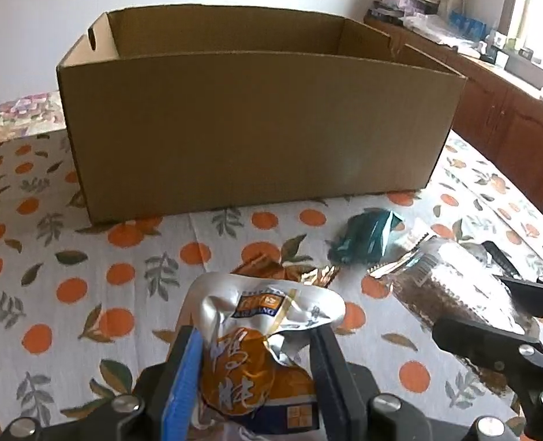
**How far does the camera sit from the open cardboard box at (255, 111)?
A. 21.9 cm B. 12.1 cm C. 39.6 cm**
A

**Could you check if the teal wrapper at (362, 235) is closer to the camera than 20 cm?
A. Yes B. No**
B

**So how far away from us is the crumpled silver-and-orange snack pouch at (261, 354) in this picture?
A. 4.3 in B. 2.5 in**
A

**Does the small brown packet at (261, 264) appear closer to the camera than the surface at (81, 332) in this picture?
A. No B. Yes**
A

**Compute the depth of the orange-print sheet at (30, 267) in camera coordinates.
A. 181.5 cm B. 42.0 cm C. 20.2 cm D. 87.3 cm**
C

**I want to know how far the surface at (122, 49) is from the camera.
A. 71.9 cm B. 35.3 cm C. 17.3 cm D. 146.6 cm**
B

